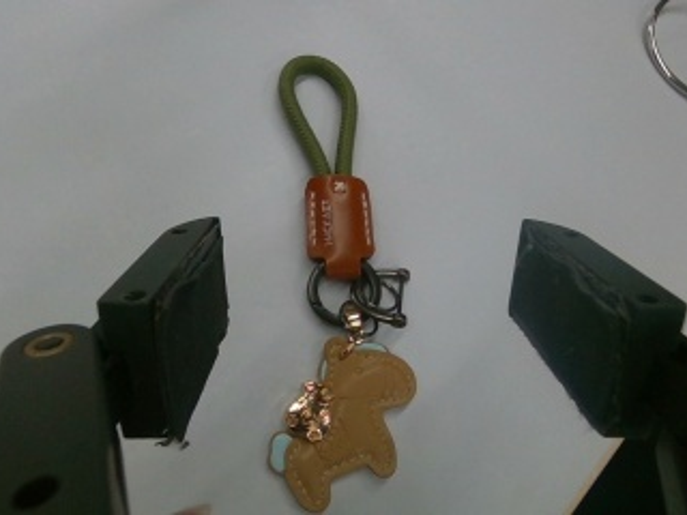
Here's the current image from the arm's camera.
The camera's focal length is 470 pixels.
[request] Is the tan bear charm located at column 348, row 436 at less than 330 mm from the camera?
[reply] yes
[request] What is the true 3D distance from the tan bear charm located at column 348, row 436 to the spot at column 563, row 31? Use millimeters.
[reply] 238
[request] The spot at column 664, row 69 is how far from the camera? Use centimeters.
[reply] 25.5
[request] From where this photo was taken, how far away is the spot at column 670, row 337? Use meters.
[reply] 0.073
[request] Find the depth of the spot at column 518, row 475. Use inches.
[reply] 6.6
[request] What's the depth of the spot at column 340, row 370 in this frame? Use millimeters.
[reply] 163
